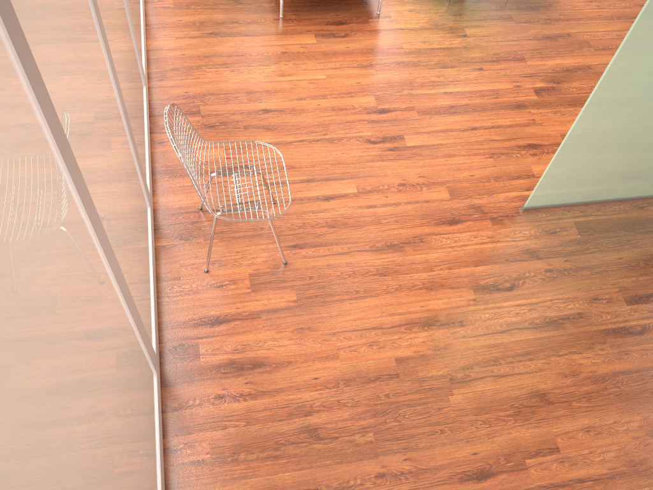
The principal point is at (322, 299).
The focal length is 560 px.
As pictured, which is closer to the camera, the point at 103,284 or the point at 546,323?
the point at 103,284

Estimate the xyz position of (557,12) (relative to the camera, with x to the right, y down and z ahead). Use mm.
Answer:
(1968, -2400, 4705)

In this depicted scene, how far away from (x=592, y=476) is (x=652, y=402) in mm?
576

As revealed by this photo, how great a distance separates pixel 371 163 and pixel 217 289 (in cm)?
135

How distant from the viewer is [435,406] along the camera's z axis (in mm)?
2846

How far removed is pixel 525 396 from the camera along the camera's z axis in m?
2.92

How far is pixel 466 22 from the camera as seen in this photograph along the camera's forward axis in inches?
178

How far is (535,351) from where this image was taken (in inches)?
120

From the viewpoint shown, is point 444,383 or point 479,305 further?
point 479,305

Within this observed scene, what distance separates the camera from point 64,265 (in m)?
1.39

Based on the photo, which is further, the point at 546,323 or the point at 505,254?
the point at 505,254

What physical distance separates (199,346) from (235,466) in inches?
25.7

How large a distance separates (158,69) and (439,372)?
2848 mm

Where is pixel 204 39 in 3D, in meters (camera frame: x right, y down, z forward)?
(-0.87, -1.92, 4.15)

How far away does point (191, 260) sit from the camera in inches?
125

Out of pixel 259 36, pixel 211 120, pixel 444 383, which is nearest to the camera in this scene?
pixel 444 383

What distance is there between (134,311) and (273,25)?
297cm

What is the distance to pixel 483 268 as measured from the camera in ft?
10.8

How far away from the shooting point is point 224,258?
3196 millimetres

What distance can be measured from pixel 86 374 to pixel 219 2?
12.7 feet

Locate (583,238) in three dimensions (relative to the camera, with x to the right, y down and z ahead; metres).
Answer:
(1.62, -0.38, 3.48)

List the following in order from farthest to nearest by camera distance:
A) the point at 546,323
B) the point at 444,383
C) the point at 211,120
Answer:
the point at 211,120, the point at 546,323, the point at 444,383

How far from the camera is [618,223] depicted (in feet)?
11.7
